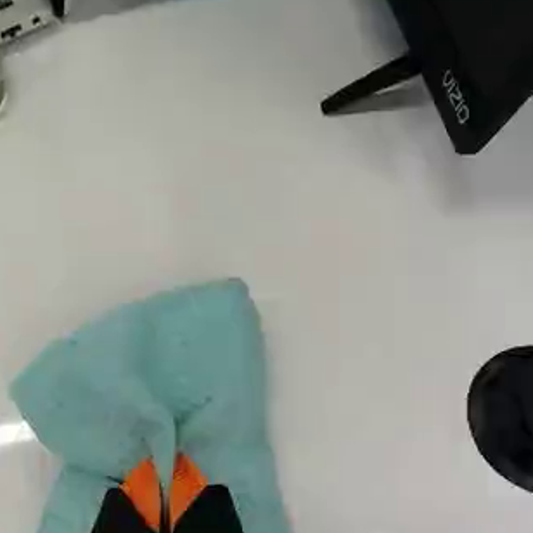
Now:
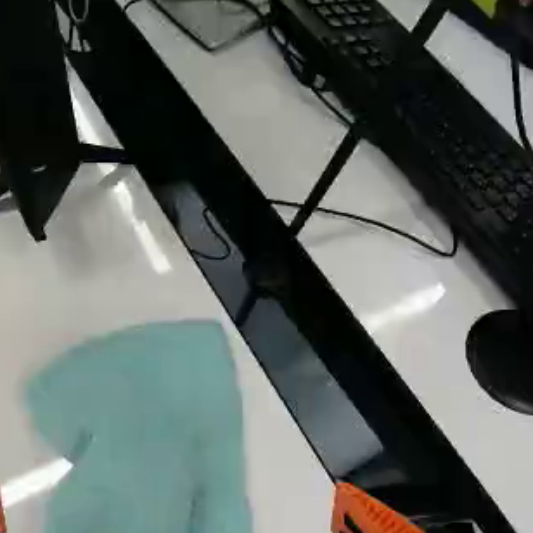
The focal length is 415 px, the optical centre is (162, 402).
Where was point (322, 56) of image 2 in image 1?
out of view
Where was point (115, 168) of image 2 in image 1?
hidden
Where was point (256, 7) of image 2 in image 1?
out of view
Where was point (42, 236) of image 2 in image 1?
[477, 153]
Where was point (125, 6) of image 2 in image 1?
out of view
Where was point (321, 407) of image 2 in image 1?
out of view
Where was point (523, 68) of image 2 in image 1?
out of view
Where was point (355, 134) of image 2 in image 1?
out of view
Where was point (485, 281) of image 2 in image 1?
out of view
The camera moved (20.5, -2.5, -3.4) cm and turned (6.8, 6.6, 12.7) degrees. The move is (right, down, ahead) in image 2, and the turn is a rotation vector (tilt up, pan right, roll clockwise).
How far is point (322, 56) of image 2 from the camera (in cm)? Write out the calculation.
Same point in image 1: out of view, so can't triangulate
Estimated depth ≈ 39.3 cm
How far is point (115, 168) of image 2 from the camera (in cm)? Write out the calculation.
Same point in image 1: hidden, so can't triangulate
Estimated depth ≈ 38.0 cm
